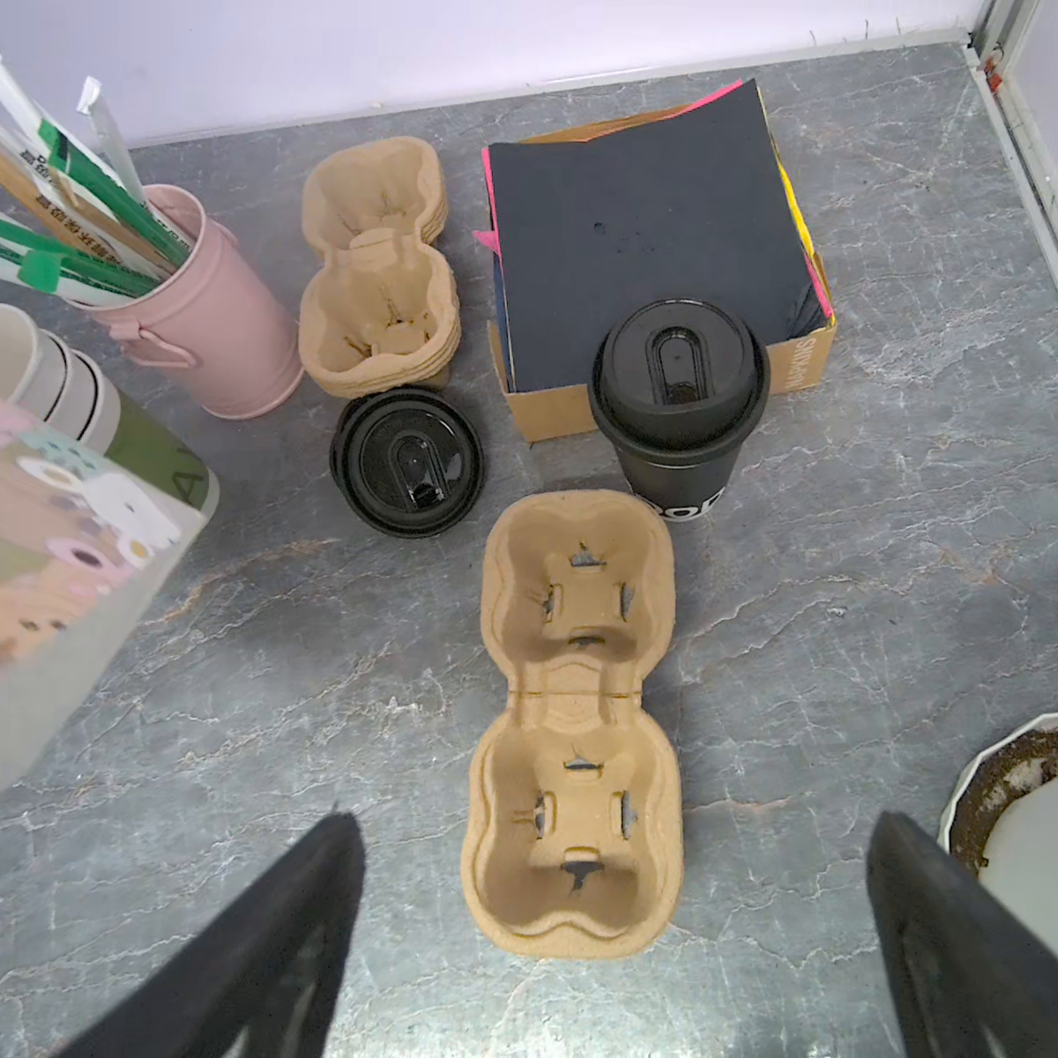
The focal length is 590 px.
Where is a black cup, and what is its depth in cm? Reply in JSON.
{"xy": [677, 391], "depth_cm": 28.1}
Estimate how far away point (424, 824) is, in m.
0.333
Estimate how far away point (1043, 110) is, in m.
0.485
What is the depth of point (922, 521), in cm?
36.8
